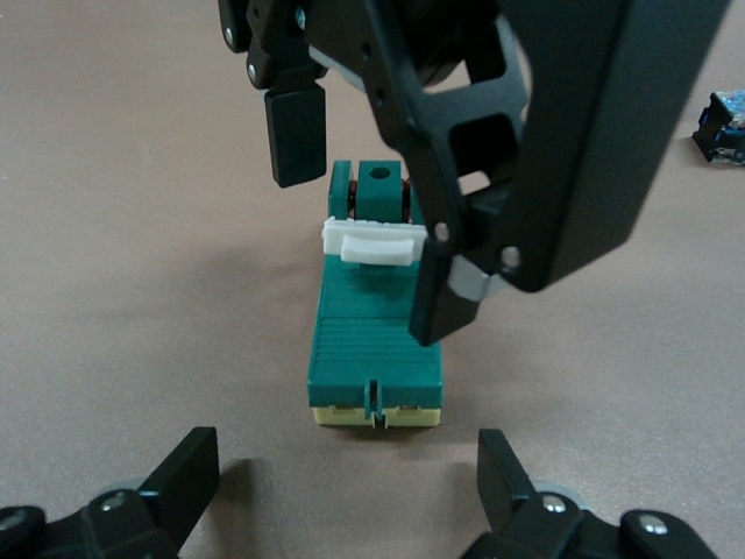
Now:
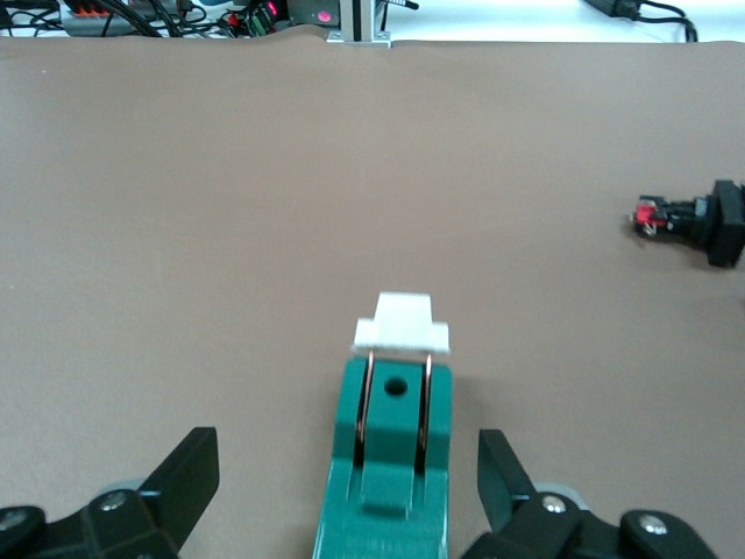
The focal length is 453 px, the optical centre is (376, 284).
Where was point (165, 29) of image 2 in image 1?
out of view
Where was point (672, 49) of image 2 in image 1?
out of view
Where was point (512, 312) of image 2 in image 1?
hidden
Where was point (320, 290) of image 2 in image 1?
hidden
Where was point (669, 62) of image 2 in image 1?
out of view
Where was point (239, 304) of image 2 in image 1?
[228, 175]
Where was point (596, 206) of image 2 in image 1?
hidden
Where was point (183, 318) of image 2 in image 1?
[176, 188]
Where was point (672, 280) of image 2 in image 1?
hidden
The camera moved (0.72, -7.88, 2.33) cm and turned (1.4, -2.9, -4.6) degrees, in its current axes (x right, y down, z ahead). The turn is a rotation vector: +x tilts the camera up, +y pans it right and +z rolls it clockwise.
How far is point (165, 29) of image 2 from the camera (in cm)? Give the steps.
In image 1: out of view, so can't triangulate
Depth by eye ~ 62.6 cm
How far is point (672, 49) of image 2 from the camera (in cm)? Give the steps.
In image 1: out of view, so can't triangulate
Depth by eye ~ 55.3 cm
